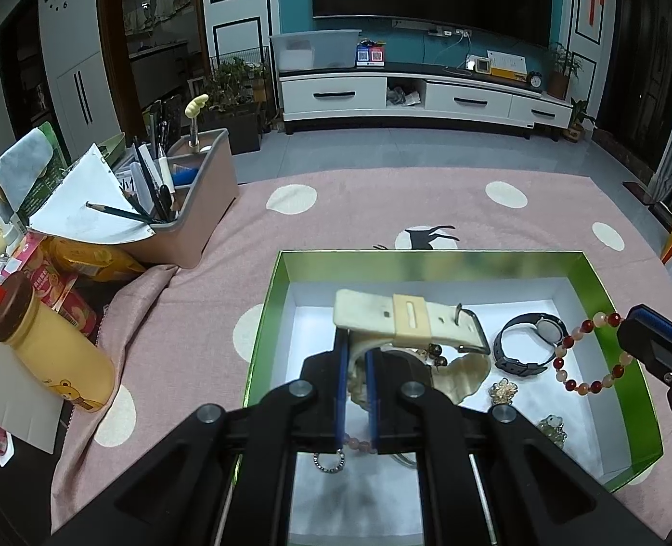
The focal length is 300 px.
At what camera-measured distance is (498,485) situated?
48 millimetres

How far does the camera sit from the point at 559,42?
1.188 meters

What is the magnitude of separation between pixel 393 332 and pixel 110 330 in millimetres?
301

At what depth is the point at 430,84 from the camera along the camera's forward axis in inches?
54.84

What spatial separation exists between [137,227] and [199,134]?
0.566ft

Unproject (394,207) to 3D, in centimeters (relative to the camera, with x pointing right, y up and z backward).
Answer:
(7.6, 8.6, -37.4)

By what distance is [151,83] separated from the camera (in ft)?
6.803

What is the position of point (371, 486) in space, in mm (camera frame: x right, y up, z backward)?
(22, -150, -166)

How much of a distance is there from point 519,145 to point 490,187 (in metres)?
1.640

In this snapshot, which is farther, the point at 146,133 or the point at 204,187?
the point at 146,133

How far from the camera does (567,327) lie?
0.224 m

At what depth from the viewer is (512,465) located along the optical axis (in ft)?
0.151

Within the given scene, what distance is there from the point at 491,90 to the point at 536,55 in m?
0.684

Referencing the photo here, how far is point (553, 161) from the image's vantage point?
4.619 ft

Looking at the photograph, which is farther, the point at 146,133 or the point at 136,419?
the point at 146,133

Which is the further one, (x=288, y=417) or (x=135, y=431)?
(x=135, y=431)

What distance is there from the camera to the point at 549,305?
250 millimetres
